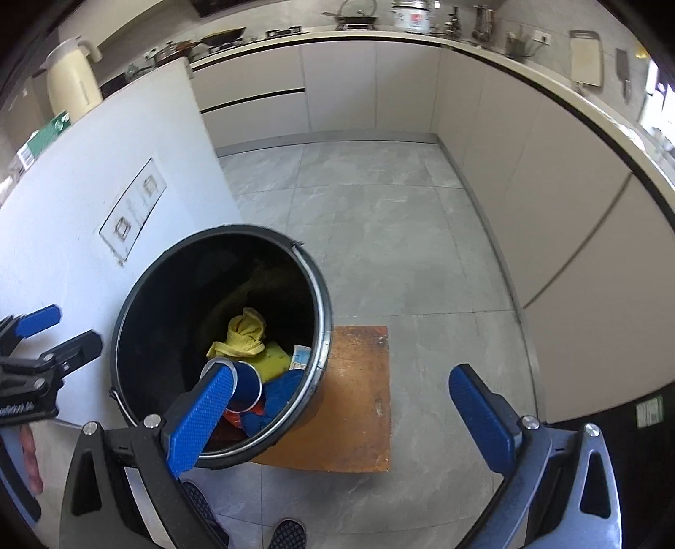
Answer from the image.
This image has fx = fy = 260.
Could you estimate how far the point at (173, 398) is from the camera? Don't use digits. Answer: twenty-six centimetres
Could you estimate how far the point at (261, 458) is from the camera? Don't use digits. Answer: thirty-four centimetres
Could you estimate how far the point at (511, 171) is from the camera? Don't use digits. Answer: seventy-seven centimetres
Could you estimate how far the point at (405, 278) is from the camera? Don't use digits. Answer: one hundred centimetres
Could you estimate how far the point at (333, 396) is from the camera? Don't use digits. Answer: thirty-nine centimetres
